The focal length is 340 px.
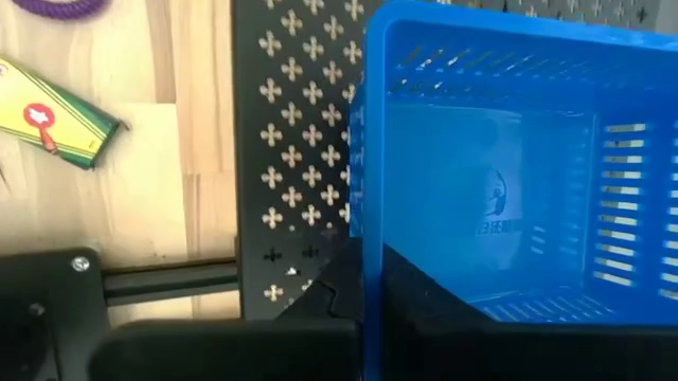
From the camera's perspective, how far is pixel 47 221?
0.22 m

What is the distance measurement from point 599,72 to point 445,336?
0.410 ft

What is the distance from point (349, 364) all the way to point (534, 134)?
193mm

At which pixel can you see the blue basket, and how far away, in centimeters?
[498, 181], 18.6 centimeters

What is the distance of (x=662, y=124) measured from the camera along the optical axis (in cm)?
17.1

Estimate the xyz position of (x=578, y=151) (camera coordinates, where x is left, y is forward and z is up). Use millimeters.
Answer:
(-141, 197, 24)

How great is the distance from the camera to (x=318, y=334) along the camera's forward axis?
0.03 meters

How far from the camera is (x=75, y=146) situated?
0.689 feet

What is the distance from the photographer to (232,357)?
3.5 centimetres

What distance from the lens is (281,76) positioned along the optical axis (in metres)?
0.12

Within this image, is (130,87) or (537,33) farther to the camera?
(130,87)

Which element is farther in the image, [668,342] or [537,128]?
[537,128]

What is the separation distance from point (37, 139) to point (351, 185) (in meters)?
0.20

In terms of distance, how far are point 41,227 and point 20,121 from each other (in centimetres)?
7.0

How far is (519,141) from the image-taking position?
186mm

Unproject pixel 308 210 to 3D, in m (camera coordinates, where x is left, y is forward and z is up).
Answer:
(0.011, 0.136, -0.007)

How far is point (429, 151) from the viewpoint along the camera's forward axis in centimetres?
17.2

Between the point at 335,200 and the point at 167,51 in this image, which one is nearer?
the point at 335,200
